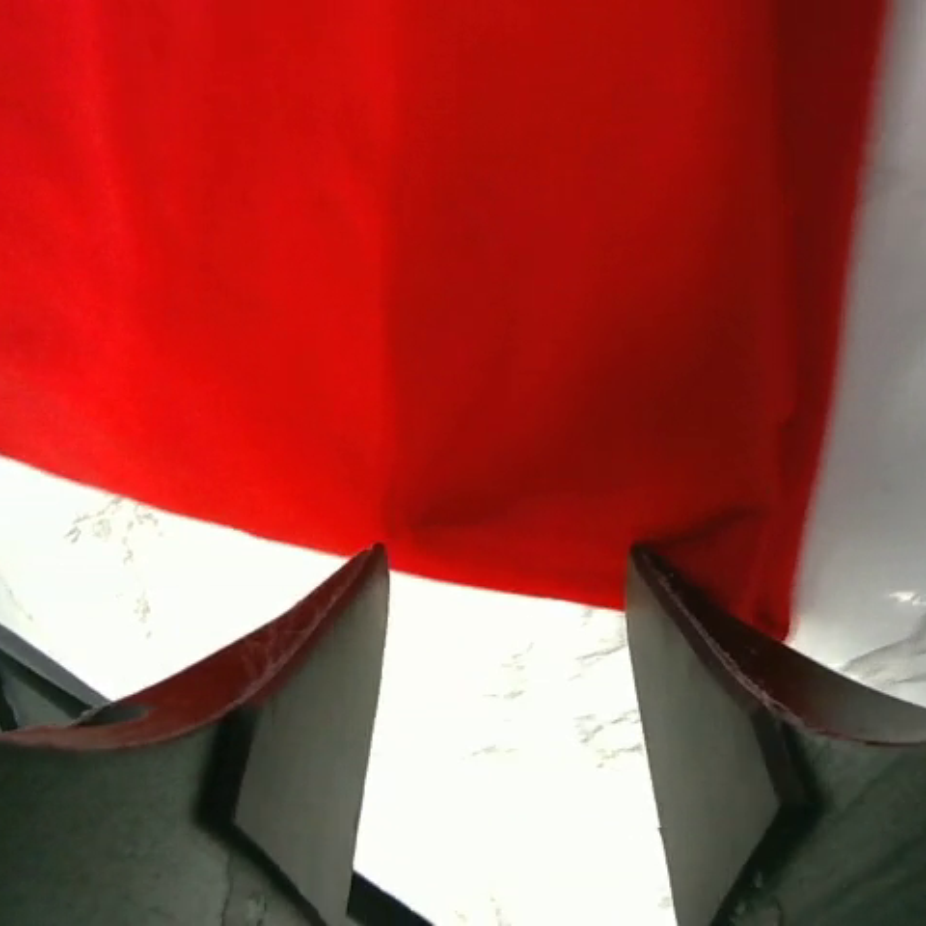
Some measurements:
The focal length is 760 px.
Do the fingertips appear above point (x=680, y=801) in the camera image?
Yes.

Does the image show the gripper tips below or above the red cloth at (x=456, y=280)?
Below.

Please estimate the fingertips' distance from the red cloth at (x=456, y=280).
~5.6 centimetres.

